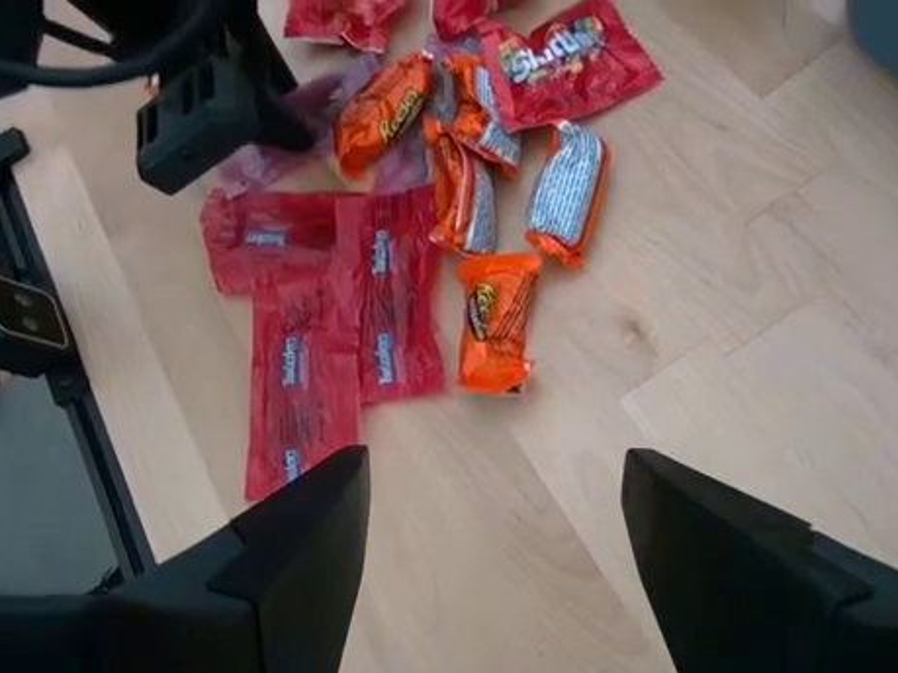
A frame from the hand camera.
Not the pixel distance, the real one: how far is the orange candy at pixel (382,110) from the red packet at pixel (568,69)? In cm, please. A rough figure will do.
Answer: roughly 10 cm
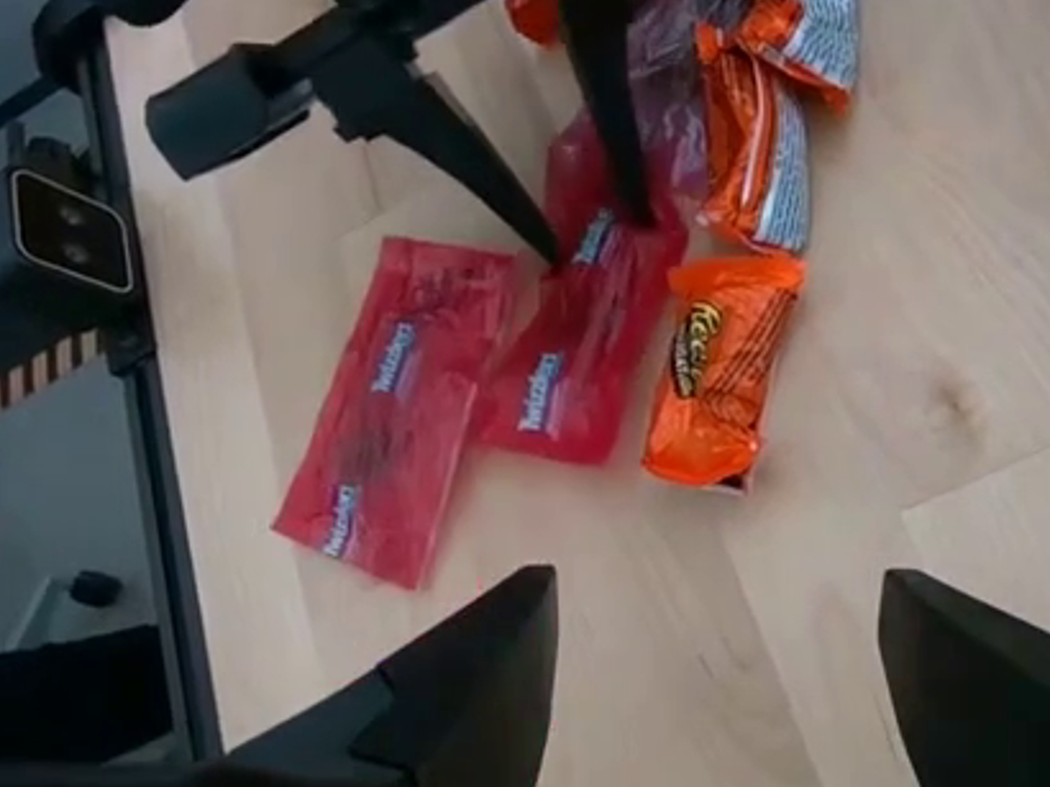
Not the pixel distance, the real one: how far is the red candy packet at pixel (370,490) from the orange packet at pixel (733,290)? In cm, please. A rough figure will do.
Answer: roughly 14 cm
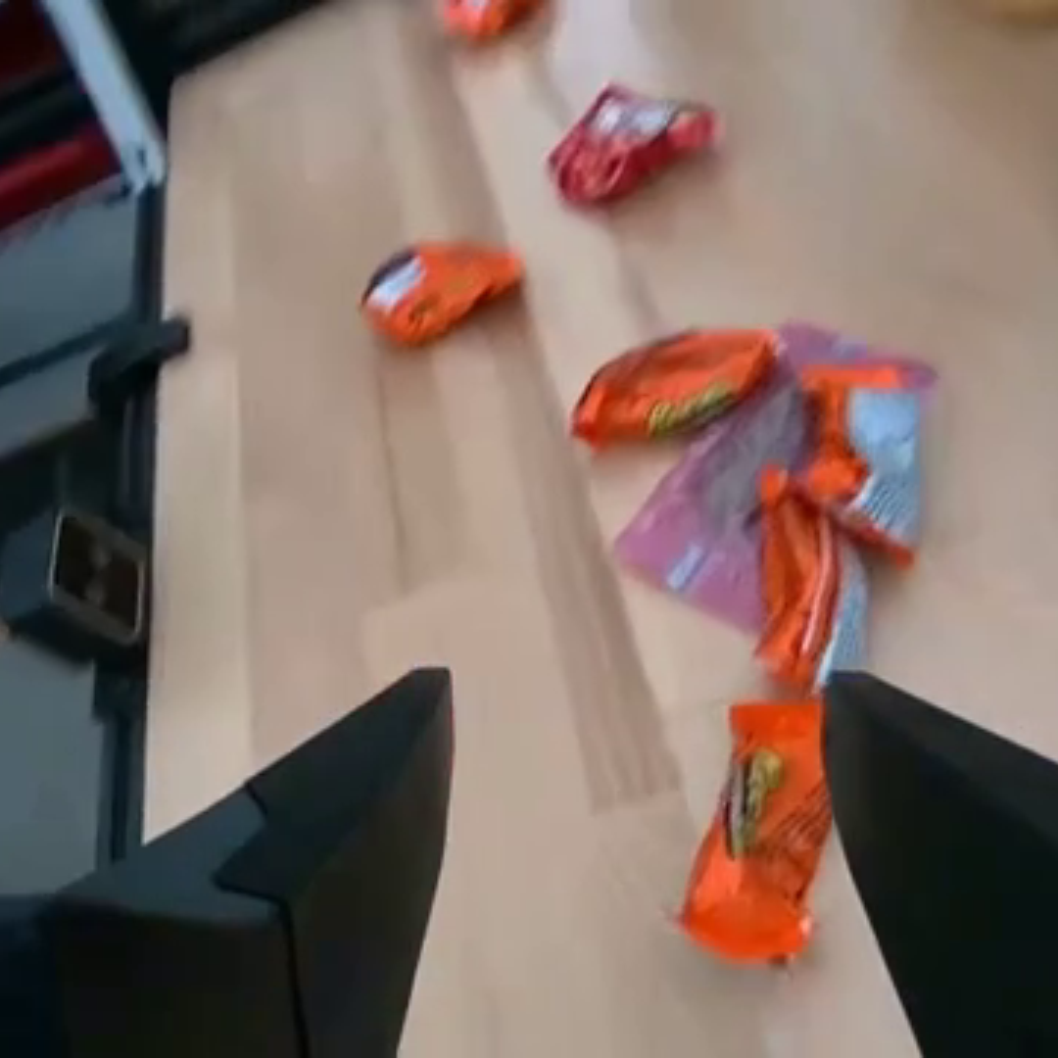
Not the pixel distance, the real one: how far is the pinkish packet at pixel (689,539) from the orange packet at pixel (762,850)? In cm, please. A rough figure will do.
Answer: roughly 11 cm
